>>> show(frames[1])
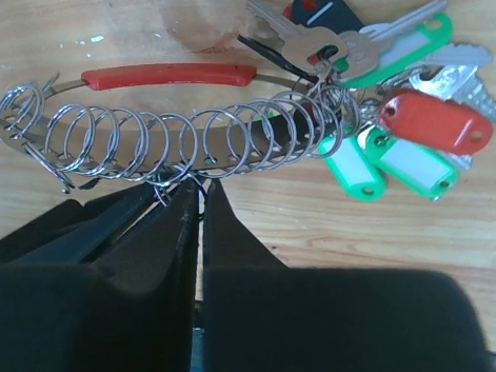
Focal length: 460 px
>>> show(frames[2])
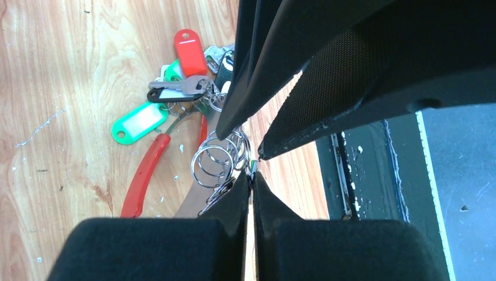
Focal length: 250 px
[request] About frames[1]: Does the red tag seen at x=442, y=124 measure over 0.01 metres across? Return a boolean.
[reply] true
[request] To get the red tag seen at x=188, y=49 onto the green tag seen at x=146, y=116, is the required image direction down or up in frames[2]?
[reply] down
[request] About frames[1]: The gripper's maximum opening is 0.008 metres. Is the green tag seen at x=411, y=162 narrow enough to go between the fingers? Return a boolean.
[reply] false
